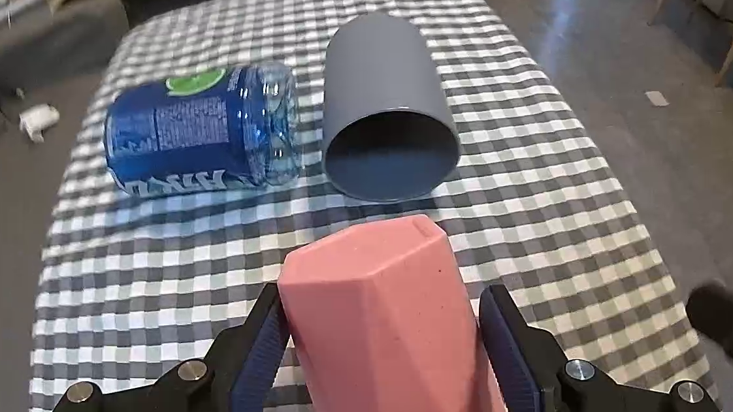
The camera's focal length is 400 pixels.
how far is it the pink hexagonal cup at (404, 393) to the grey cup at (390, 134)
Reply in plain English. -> Just about 0.180m.
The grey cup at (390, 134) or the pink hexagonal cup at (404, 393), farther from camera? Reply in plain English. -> The more distant is the grey cup.
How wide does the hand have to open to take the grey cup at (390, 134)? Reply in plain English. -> About 0.062m across.
